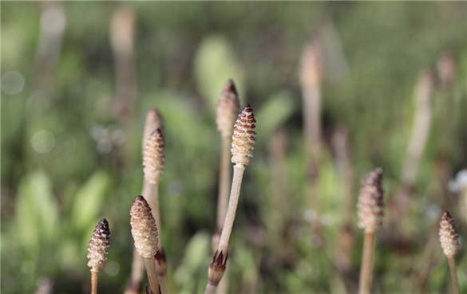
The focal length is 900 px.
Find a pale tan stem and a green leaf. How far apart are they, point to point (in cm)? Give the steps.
Pale tan stem: pixel (419, 128), depth ≈ 47.8 cm
Green leaf: pixel (36, 209), depth ≈ 44.7 cm
Gap in the image plane ≈ 20.2 cm
Depth gap = 47.8 - 44.7 = 3.1 cm
Distance = √(gap in the image plane² + depth gap²) = √(20.2² + 3.1²) = 20.4 cm
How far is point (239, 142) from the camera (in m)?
0.301
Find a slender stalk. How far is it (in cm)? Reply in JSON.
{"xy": [223, 180], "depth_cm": 35.0}
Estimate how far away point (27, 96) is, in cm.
57.8
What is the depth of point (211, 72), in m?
0.595
